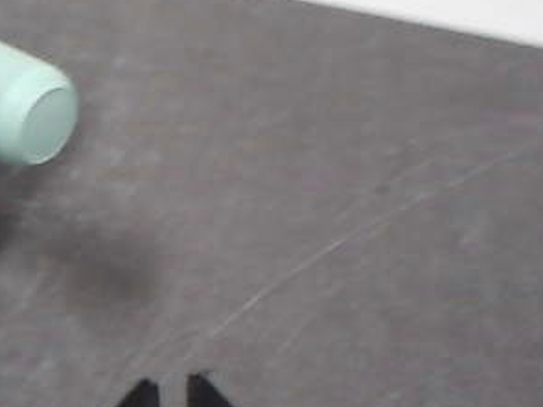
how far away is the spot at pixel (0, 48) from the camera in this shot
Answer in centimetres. 24.2 centimetres
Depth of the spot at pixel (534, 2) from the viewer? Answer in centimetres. 69.3 centimetres
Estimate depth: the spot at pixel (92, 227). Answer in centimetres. 38.4 centimetres
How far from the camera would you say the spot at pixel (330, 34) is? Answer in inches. 26.0 inches
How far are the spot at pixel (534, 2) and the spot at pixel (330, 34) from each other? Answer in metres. 0.166 metres
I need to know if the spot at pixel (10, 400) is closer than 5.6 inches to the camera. No
